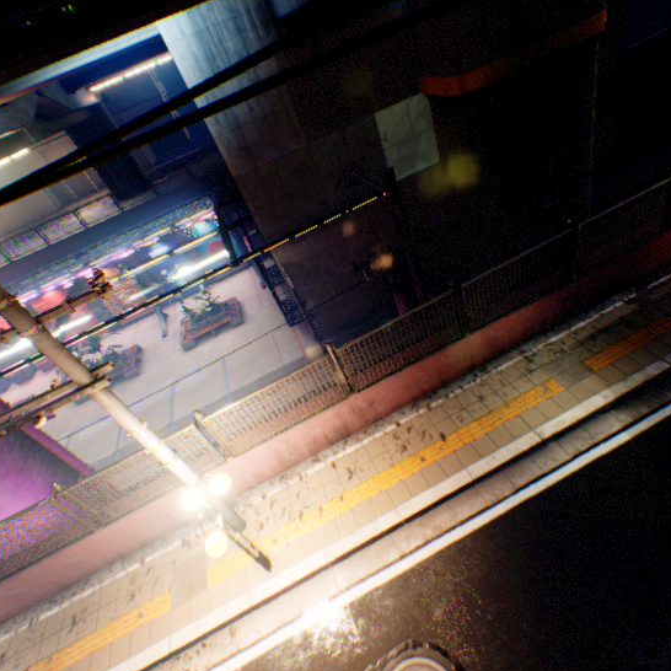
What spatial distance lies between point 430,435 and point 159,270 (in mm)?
25595

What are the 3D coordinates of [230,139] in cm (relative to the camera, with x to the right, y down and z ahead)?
(-392, -733, 1436)

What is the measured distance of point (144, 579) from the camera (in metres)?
7.49

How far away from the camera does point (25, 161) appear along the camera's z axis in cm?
3846

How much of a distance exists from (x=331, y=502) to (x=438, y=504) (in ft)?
6.21

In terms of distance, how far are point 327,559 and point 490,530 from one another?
2.65 metres

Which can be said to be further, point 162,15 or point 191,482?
point 162,15

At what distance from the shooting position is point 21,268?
2519 centimetres

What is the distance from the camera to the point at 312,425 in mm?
7669

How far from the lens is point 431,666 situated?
5.41m

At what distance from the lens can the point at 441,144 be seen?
8.25 m

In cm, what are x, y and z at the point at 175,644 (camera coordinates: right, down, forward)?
(-251, 483, 651)

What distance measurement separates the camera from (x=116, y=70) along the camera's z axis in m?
20.7

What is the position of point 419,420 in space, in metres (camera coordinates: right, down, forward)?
(1.68, 1.69, 7.91)

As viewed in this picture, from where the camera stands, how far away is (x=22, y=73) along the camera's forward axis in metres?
8.76

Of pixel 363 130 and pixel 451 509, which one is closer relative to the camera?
pixel 451 509

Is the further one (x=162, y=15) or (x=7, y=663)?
(x=162, y=15)

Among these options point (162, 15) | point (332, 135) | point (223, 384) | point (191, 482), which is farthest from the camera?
point (223, 384)

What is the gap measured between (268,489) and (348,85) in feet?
47.2

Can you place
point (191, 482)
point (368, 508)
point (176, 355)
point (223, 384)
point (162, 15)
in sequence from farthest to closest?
1. point (176, 355)
2. point (223, 384)
3. point (162, 15)
4. point (368, 508)
5. point (191, 482)

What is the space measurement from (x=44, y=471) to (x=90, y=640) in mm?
3597

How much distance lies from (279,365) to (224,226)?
7.31 metres

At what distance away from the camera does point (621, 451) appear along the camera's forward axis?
6451 millimetres
